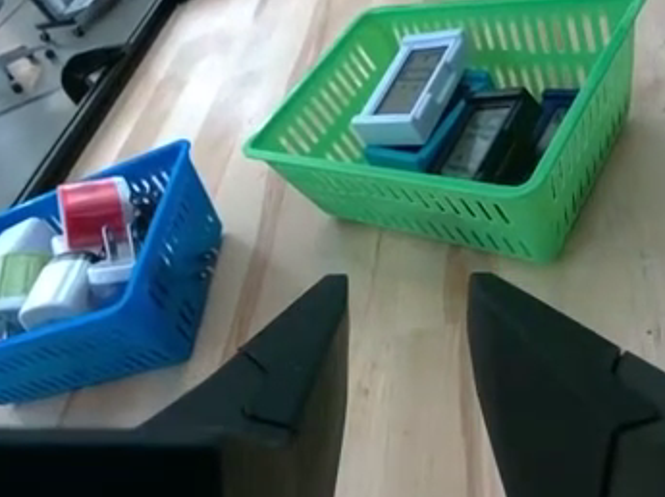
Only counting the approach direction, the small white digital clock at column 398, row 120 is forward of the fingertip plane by 16.5 cm.
